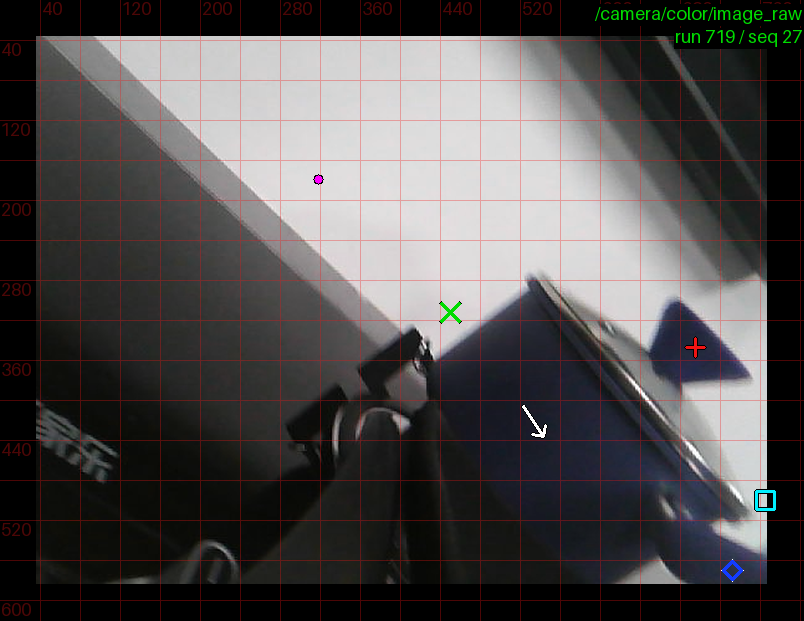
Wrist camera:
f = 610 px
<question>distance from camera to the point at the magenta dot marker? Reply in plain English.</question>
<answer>Estimated at 545 mm.</answer>
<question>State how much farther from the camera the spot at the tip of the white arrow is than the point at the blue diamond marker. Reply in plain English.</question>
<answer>Roughly 54 mm farther from the camera.</answer>
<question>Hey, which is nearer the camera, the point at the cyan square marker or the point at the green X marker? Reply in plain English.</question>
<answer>I'd say the point at the green X marker.</answer>
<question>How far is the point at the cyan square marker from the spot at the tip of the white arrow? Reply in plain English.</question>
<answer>I get 685 mm.</answer>
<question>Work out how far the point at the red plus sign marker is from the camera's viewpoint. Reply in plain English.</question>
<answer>Roughly 325 mm from the viewpoint.</answer>
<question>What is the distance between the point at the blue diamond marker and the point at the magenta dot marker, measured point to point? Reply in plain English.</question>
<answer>Around 427 mm.</answer>
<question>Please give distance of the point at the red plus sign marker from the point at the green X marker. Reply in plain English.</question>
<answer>Approximately 317 mm.</answer>
